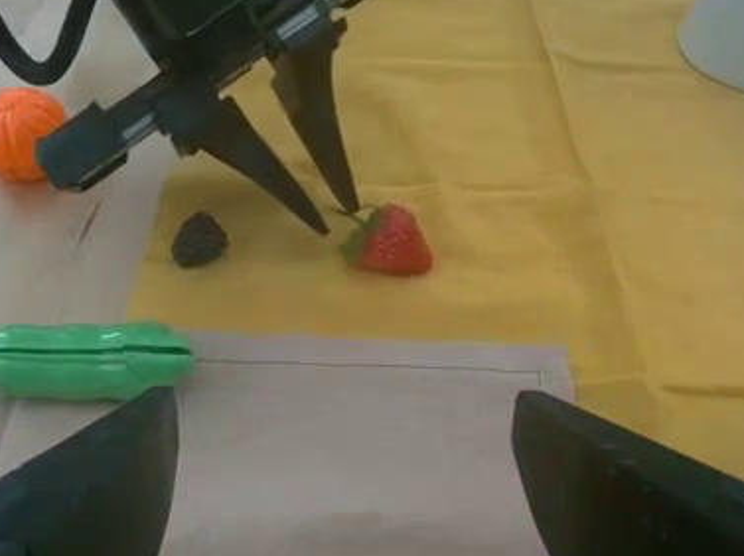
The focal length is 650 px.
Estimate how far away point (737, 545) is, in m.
0.060
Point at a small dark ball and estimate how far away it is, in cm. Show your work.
Position in the image: (198, 245)
Edge pixels: (178, 264), (218, 224)
Span in the image = √((218 − 178)² + (264 − 224)²) = 57 px
True span ≈ 2.7 cm
Depth = focal length × true span / span in the image = 650 × 2.7 / 57 = 30.8 cm
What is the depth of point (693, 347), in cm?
27.2
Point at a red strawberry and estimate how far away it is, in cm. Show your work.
Position in the image: (387, 245)
Edge pixels: (353, 263), (421, 231)
Span in the image = √((421 − 353)² + (263 − 231)²) = 75 px
True span ≈ 3.4 cm
Depth = focal length × true span / span in the image = 650 × 3.4 / 75 = 29.5 cm
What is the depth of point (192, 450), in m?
0.251
